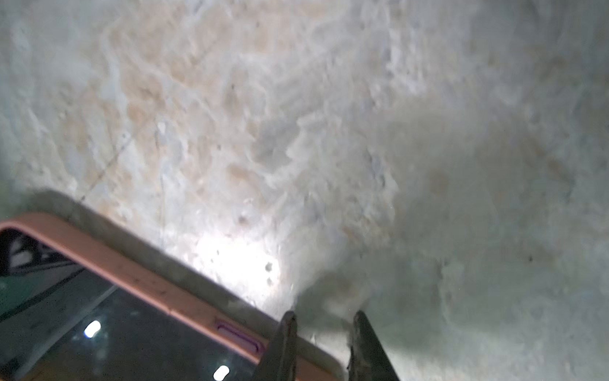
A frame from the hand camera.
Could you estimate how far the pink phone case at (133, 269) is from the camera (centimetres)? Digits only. 10.3
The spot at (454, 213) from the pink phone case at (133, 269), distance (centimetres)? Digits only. 12.2
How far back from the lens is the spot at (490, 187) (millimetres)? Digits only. 78
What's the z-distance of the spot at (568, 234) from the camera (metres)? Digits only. 0.077
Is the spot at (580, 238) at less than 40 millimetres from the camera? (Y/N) N
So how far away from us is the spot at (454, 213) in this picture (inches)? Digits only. 3.2
